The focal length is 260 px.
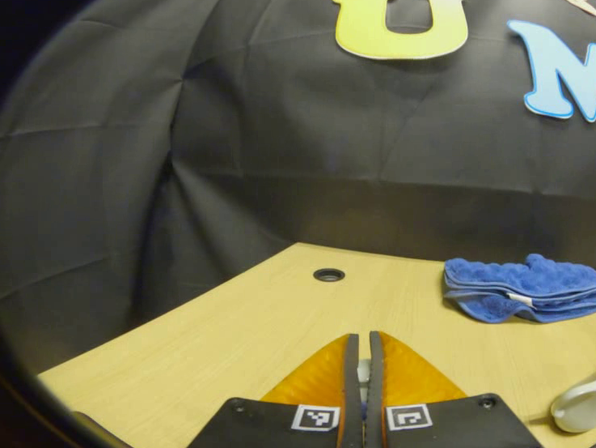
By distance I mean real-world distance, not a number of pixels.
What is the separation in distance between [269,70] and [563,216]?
2.610ft

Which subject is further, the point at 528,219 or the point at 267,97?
the point at 267,97

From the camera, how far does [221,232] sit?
27.22 inches

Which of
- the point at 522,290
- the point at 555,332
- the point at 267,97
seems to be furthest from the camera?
the point at 267,97

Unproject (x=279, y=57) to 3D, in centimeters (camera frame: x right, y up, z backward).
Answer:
(-7.8, 47.9, -54.3)

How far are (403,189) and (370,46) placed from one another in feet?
1.261

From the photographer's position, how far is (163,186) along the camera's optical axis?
26.08 inches

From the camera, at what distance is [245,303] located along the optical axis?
39.5 centimetres

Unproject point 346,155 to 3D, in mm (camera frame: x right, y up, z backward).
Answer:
(98, 163, -522)

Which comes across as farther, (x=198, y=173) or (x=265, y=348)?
(x=198, y=173)

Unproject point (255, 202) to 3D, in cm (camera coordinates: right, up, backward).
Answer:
(-11.3, 6.3, -66.6)

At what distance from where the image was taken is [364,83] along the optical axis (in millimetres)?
469

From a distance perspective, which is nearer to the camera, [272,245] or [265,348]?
[265,348]

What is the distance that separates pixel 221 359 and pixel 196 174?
56.8 cm

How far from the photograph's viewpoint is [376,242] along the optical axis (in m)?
0.566

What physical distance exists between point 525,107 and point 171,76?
917 millimetres

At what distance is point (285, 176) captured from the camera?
1.965 feet

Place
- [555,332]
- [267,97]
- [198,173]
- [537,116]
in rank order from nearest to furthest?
[555,332]
[537,116]
[267,97]
[198,173]

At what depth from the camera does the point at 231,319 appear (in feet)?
1.145

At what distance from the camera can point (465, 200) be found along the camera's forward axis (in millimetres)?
429

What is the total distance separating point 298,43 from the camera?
1.689 ft

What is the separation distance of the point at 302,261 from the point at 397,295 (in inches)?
9.47

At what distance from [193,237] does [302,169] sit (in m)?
0.390
